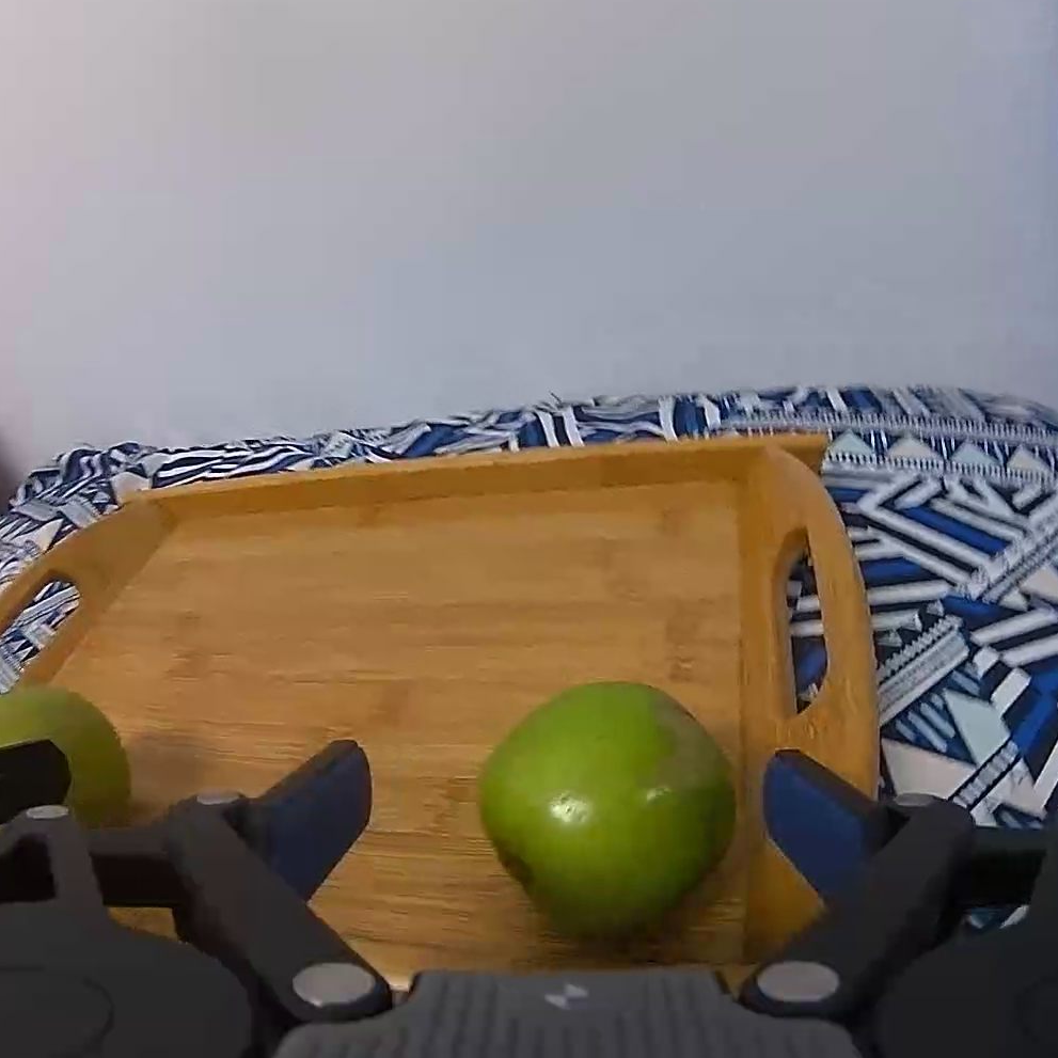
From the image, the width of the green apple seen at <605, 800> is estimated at 0.05 m.
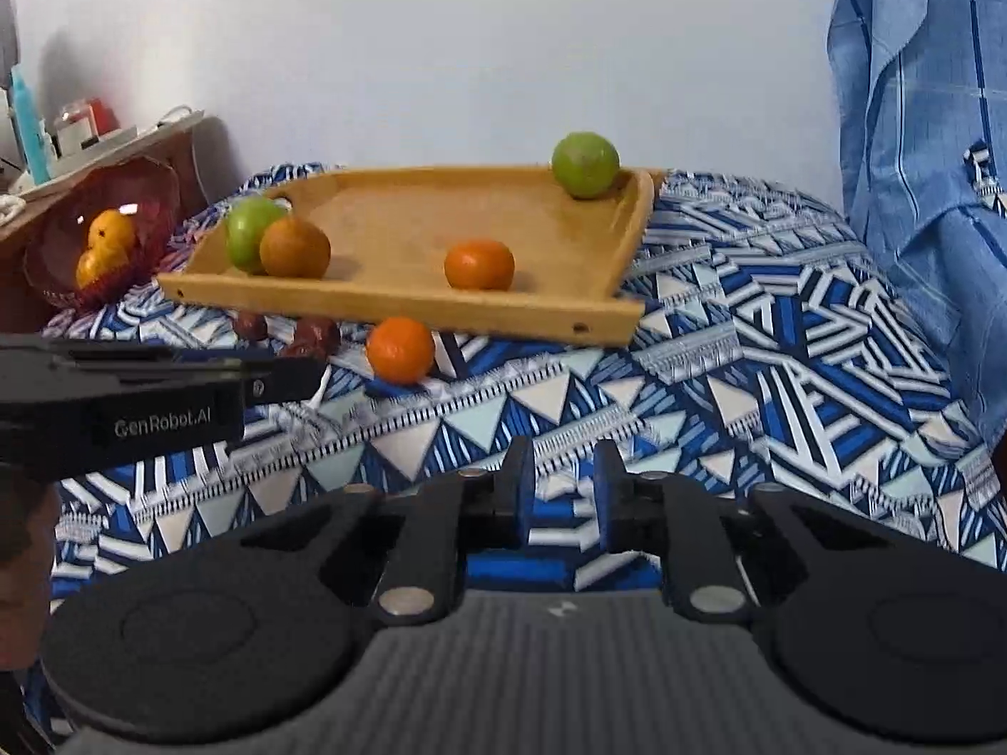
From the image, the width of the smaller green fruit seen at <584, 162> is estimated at 0.06 m.
